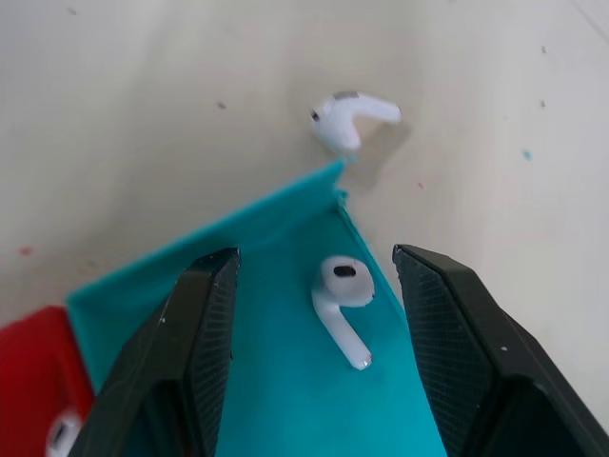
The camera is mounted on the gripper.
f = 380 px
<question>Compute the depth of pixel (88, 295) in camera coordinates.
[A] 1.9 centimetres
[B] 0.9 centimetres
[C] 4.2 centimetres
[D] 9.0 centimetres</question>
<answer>D</answer>
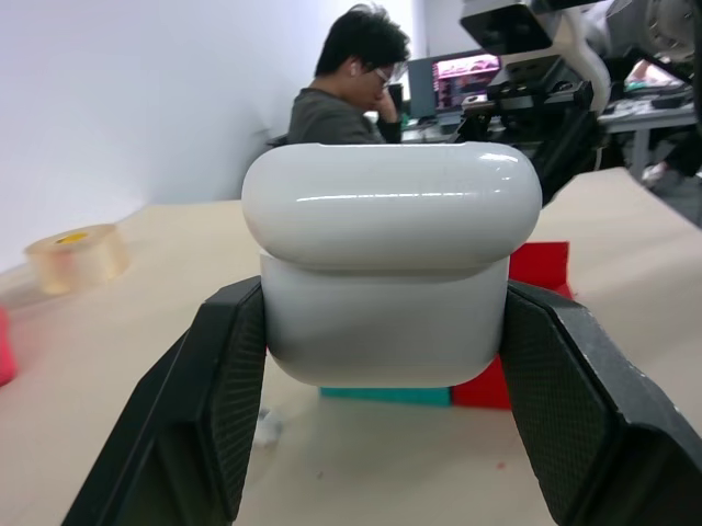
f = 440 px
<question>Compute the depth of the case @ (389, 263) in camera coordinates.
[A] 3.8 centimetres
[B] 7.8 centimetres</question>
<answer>B</answer>
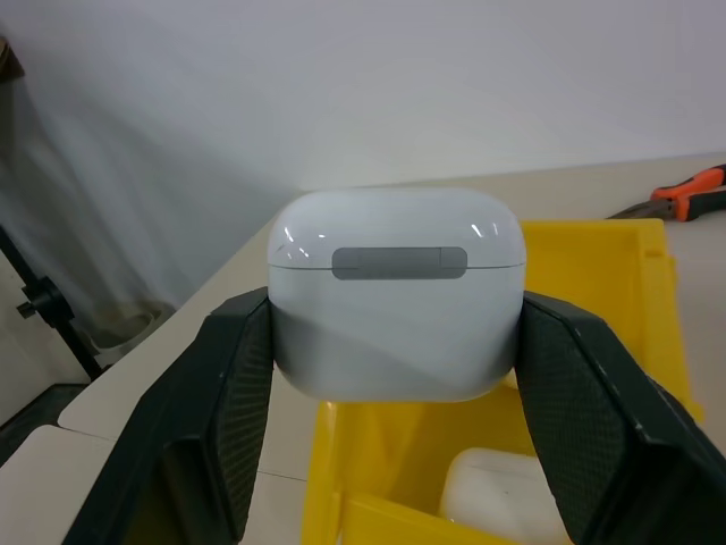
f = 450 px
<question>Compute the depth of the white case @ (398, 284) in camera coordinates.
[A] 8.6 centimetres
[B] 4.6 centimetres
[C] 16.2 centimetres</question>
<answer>A</answer>
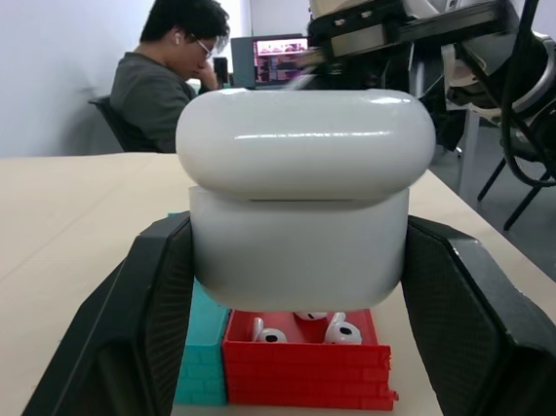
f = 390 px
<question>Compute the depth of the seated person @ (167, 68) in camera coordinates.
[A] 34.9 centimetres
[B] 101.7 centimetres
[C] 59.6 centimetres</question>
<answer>B</answer>
